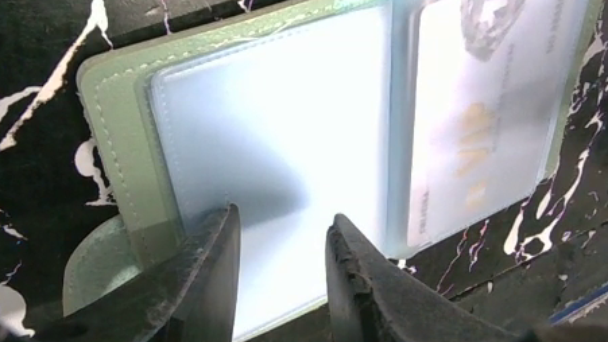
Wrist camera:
**Question:** A gripper heading camera-left to come level with the silver VIP card at 494,16 halts here. Which error is this, stopped short or overshot? Format: JSON
**Answer:** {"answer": "overshot"}

**Question:** If this photo were mirrored left to right, would the silver VIP card at 494,16 end up on the right half? Format: JSON
**Answer:** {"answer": "no"}

